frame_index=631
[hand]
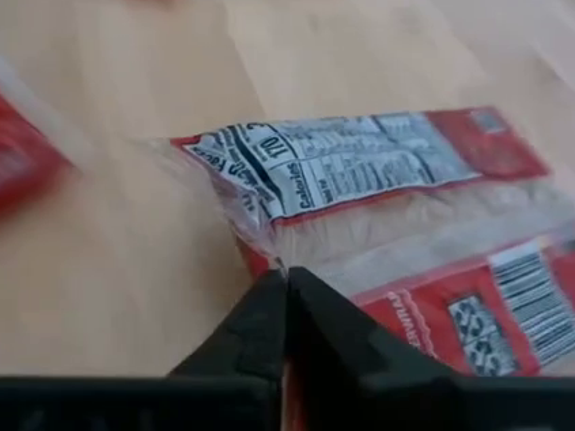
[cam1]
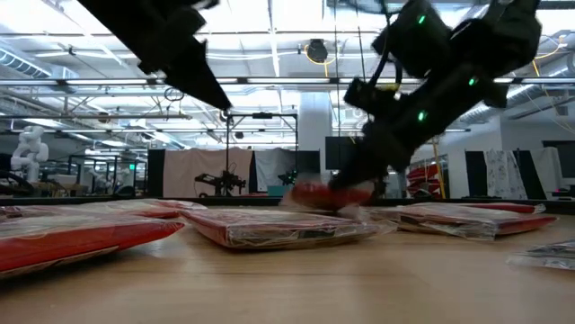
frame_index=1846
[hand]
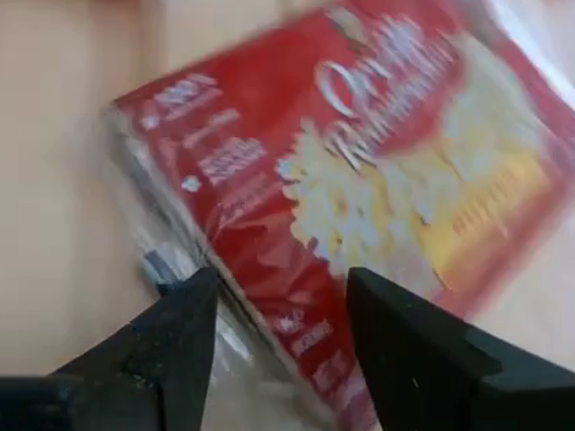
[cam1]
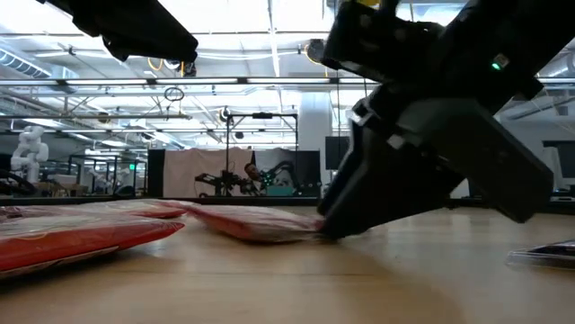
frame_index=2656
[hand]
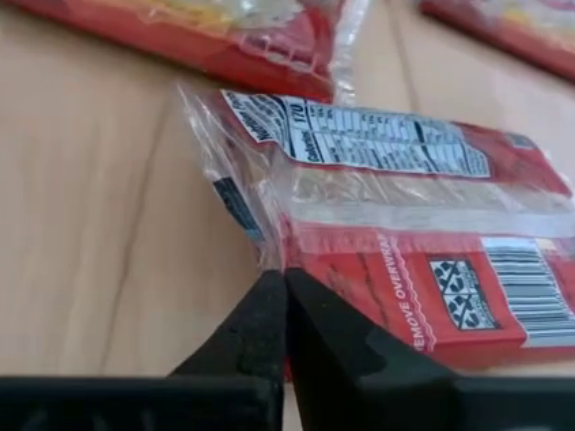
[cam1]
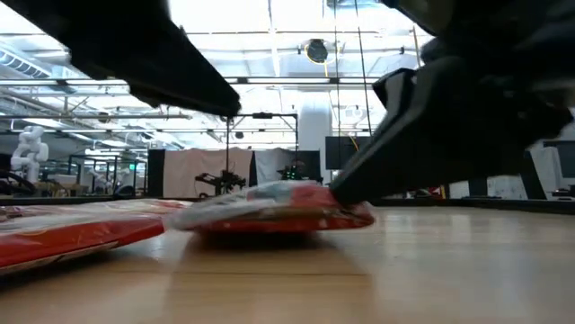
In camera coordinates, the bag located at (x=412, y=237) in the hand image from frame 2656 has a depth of 14.4 cm.
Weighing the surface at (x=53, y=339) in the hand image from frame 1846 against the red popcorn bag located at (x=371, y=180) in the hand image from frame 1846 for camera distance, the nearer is the surface at (x=53, y=339) in the hand image from frame 1846.
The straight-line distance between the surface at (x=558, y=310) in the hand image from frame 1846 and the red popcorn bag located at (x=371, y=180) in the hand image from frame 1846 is 8.5 cm.
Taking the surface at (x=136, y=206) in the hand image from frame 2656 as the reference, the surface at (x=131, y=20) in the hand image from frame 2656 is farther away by 2.8 cm.
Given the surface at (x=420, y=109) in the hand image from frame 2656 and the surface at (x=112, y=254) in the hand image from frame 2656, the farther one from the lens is the surface at (x=420, y=109) in the hand image from frame 2656.
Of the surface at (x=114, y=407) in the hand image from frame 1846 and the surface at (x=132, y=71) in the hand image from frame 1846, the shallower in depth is the surface at (x=114, y=407) in the hand image from frame 1846.
